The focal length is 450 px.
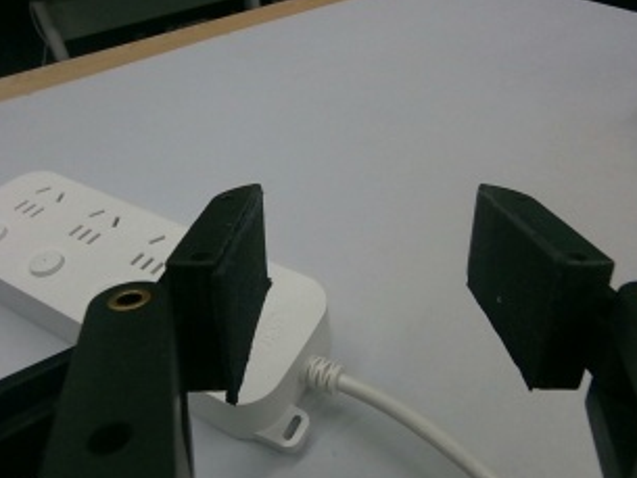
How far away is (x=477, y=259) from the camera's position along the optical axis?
0.359ft

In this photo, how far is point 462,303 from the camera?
0.763ft

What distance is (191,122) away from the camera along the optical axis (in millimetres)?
363

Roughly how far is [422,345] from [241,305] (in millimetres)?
146

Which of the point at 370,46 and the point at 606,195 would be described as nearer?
the point at 606,195

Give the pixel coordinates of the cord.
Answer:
[397,414]

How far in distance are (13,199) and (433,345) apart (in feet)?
0.77

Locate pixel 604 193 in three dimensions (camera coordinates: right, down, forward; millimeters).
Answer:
(192, -31, 295)

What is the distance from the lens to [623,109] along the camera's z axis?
37.5 centimetres

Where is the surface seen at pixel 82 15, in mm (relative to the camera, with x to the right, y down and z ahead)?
(-764, -725, 1486)

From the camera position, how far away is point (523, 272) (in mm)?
87

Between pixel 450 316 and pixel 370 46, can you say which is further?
pixel 370 46

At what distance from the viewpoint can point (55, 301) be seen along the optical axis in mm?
201

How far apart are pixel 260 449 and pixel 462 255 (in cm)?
15.0

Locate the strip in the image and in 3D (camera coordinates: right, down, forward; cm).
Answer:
(120, 272), at (-9.1, 1.5, 21.2)

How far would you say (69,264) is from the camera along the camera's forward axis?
21.6 cm

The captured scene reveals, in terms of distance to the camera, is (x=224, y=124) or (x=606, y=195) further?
(x=224, y=124)

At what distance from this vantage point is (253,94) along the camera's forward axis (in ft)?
1.29

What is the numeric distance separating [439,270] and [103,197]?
0.619 feet
